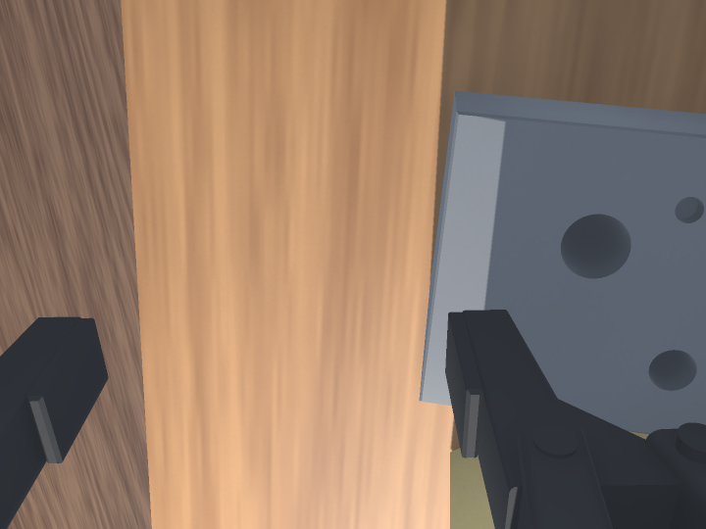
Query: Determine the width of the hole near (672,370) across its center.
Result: 0.009 metres
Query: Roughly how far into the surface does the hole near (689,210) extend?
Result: 0.003 metres
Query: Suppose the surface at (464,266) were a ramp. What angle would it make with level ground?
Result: 0°
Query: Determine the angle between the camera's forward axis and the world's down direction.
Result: 20°
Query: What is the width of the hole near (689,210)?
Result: 0.005 metres
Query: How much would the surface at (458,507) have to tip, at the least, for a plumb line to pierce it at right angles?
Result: 90°
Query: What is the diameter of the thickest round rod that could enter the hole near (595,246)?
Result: 0.012 metres
